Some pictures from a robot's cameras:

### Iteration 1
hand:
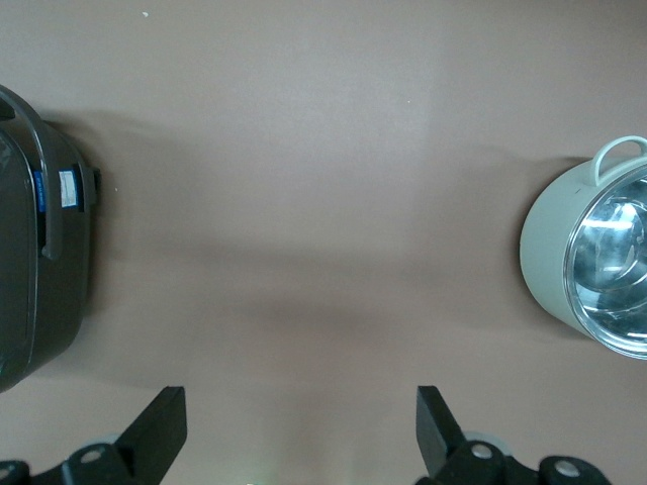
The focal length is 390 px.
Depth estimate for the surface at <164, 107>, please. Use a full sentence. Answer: In camera coordinates, the surface at <164, 107> has a depth of 54.8 centimetres.
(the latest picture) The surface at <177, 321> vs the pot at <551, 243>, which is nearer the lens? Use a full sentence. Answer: From the camera's viewpoint, the closer of the surface at <177, 321> and the pot at <551, 243> is the pot at <551, 243>.

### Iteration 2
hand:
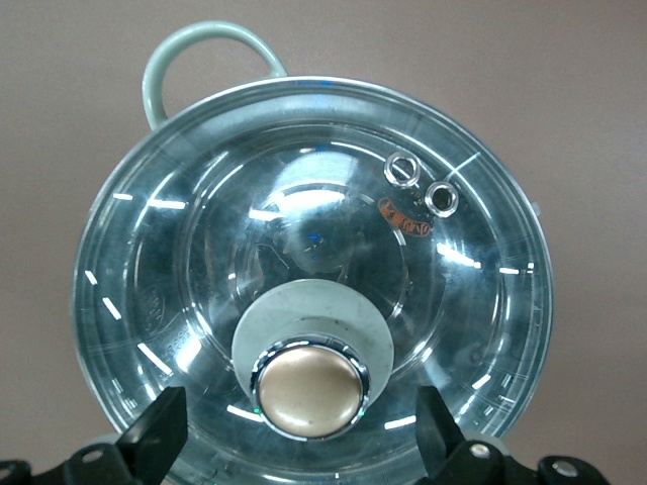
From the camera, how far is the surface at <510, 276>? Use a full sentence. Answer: The camera depth at the surface at <510, 276> is 20.6 centimetres.
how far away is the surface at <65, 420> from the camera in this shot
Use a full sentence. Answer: The estimated depth of the surface at <65, 420> from the camera is 36.0 centimetres.
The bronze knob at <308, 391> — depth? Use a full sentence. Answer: The bronze knob at <308, 391> has a depth from the camera of 14.3 centimetres.

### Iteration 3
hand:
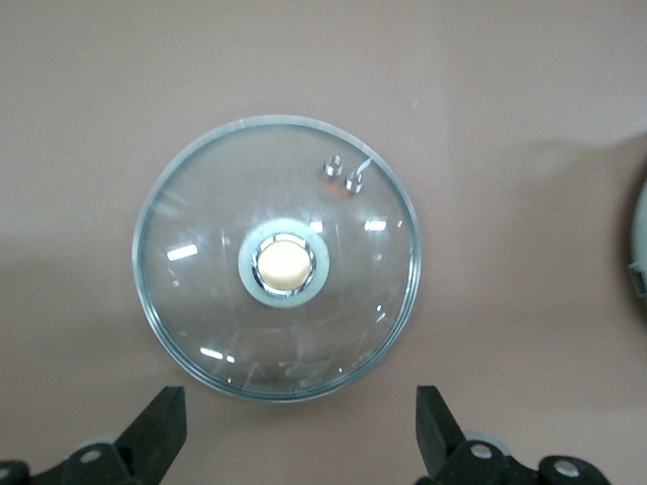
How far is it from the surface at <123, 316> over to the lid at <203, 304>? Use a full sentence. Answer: The segment joining the surface at <123, 316> and the lid at <203, 304> has a length of 6.5 centimetres.
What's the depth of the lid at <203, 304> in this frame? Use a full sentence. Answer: The depth of the lid at <203, 304> is 32.6 centimetres.

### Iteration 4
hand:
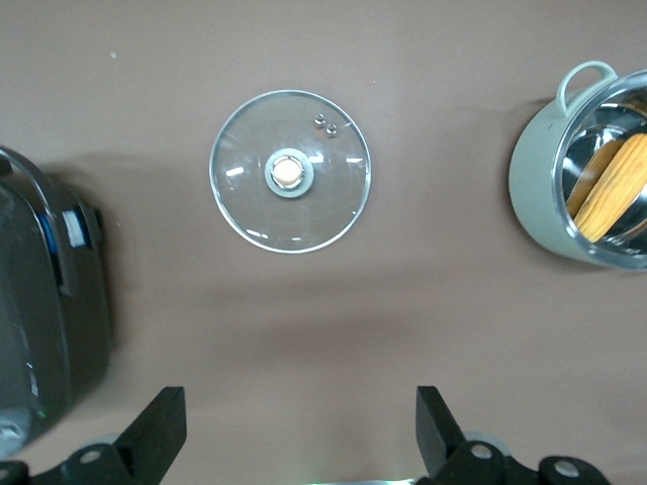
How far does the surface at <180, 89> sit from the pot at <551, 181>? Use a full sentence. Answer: Between the pot at <551, 181> and the surface at <180, 89>, the distance is 51.7 centimetres.
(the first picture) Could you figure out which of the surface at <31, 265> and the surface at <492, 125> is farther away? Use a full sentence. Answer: Of the pair the surface at <31, 265> and the surface at <492, 125>, the one farther out is the surface at <492, 125>.
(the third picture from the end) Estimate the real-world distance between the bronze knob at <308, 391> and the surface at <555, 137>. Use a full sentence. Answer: The bronze knob at <308, 391> and the surface at <555, 137> sit about 28.8 centimetres from each other.

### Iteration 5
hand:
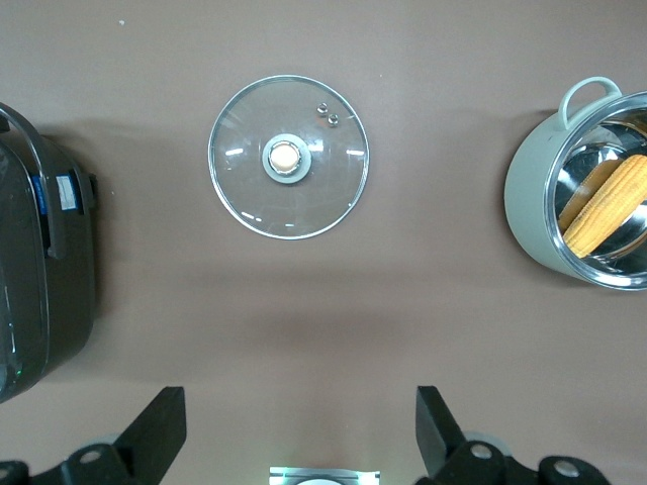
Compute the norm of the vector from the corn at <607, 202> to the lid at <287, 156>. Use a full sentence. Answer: As the crow flies, the corn at <607, 202> to the lid at <287, 156> is 43.9 centimetres.
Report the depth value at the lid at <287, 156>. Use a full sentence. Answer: The image puts the lid at <287, 156> at a depth of 53.2 centimetres.
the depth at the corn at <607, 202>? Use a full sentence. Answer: From where the picture was taken, the corn at <607, 202> is about 52.8 centimetres away.
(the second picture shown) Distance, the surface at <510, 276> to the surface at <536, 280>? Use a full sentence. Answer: The distance from the surface at <510, 276> to the surface at <536, 280> is 1.3 centimetres.
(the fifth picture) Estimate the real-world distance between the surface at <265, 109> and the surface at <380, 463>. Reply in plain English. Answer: Straight-line distance, the surface at <265, 109> to the surface at <380, 463>: 61.2 centimetres.
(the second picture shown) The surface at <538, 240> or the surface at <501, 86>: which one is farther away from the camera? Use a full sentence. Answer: Between the surface at <538, 240> and the surface at <501, 86>, the one lying at greater depth is the surface at <501, 86>.
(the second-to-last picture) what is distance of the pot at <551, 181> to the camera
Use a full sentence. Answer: The pot at <551, 181> lies at roughly 47.0 centimetres from the camera.
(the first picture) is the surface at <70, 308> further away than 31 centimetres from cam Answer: yep
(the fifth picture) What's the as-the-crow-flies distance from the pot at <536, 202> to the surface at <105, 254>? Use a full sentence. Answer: The vector from the pot at <536, 202> to the surface at <105, 254> has a length of 62.8 centimetres.
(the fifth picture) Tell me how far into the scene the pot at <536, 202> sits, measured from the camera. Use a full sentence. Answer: The distance from the camera to the pot at <536, 202> is 48.7 centimetres.
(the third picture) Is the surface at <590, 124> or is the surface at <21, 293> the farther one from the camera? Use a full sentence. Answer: Ranking the surface at <590, 124> and the surface at <21, 293> by depth, the farther comes out as the surface at <590, 124>.
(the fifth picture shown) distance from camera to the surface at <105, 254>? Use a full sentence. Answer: The camera is separated from the surface at <105, 254> by 61.5 centimetres.
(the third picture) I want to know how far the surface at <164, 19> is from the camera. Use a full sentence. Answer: The surface at <164, 19> is at a depth of 31.8 centimetres.
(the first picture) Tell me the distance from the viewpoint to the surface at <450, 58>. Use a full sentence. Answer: The distance from the camera to the surface at <450, 58> is 53.2 centimetres.
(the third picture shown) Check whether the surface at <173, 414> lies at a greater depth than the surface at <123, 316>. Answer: nope
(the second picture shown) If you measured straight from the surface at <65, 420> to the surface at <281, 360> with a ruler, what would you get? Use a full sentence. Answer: The surface at <65, 420> and the surface at <281, 360> are 33.6 centimetres apart.
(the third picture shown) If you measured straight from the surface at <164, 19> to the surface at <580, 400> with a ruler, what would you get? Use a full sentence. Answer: The surface at <164, 19> and the surface at <580, 400> are 50.5 centimetres apart.
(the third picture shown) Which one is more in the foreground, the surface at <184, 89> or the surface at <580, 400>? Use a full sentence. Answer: In the depth comparison of the surface at <184, 89> and the surface at <580, 400>, the closer one is the surface at <184, 89>.
